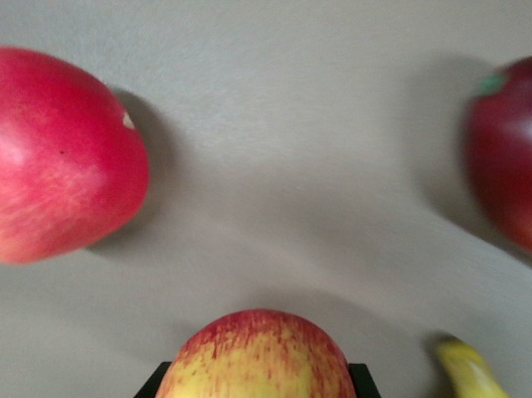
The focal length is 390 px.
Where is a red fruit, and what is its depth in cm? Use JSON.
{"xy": [49, 155], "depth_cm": 12.1}
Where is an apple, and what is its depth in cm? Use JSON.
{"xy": [253, 387], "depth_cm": 10.5}
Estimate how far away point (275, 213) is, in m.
0.189
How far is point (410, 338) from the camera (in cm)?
20.1
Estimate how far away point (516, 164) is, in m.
0.138
